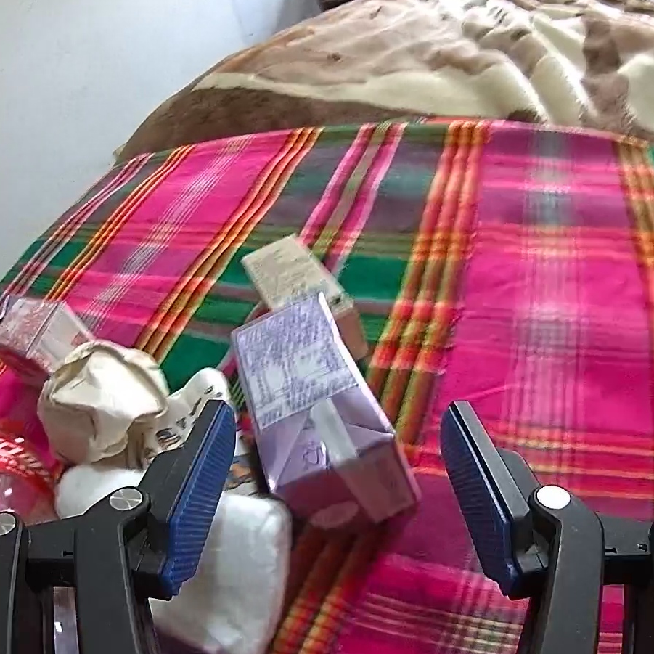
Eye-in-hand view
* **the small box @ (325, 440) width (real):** 3.7 cm
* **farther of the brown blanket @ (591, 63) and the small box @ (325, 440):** The brown blanket
